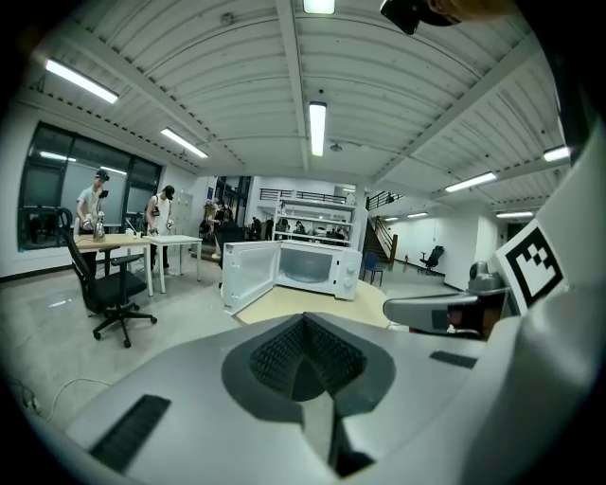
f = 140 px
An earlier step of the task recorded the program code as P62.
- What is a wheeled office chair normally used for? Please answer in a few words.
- Sitting at a desk.
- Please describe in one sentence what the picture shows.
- A wide-angle view over a gripper shows a white microwave with its door open on a table, in a large bright room with office chairs, desks, shelves and several people in the background.
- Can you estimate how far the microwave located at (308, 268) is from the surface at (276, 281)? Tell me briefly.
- The 3D distance between the surface at (276, 281) and the microwave located at (308, 268) comes to 0.3 metres.
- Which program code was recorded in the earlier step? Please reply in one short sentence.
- The recorded program code was P62.
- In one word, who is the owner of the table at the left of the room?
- Unknown.
